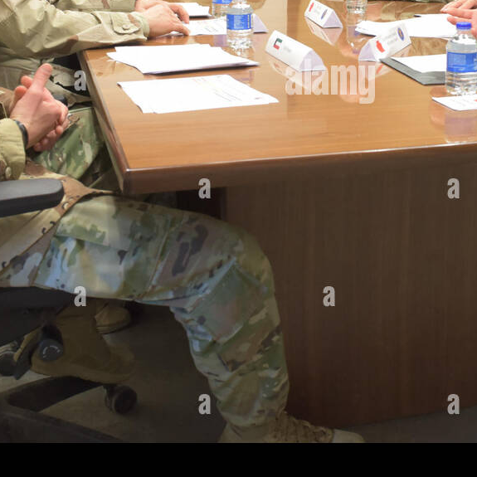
> Measure the straight-line distance from the white paper on table at column 192, row 94 to pixel column 425, row 317.
approximately 0.64 m
> which one closer to camera, pixel column 281, row 165 or the white paper on table at column 192, row 94?
pixel column 281, row 165
> does pixel column 51, row 274 sit closer to the lens than pixel column 425, row 317 does
Reply YES or NO.
YES
> is the camera less than 2 m away from pixel column 297, row 60
Reply YES or NO.
NO
> Any idea how far pixel column 281, row 165 is from pixel column 297, row 60?
approximately 0.63 m
